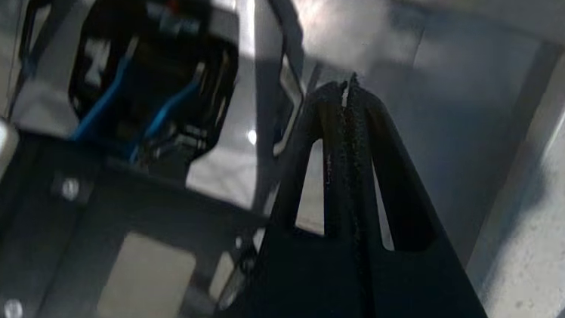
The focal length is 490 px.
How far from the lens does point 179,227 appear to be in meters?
0.346

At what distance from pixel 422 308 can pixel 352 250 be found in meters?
0.016

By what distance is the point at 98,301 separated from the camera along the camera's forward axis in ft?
1.114

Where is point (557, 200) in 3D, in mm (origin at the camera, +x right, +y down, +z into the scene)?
(205, 31, 358)

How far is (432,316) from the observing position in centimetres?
7.5

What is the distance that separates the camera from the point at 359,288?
80 mm

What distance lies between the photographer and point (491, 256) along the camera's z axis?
1.270 feet

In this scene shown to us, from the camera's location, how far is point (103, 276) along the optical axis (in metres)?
0.342

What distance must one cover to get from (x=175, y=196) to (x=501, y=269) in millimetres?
258

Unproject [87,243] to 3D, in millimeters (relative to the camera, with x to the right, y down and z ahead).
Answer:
(-137, 59, 346)

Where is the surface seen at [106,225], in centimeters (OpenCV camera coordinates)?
(-12.4, 4.6, 34.7)

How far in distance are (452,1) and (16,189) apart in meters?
0.336

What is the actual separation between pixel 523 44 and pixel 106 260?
1.144 ft

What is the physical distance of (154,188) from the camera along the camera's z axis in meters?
0.352

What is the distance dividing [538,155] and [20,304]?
0.383 m

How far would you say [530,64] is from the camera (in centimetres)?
37.3

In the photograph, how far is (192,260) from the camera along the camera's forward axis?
343 millimetres

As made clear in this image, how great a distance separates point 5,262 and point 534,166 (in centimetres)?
38.6

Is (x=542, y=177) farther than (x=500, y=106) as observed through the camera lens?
No
